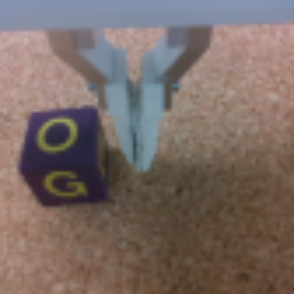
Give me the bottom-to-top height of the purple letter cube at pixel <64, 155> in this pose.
about 3.5 cm
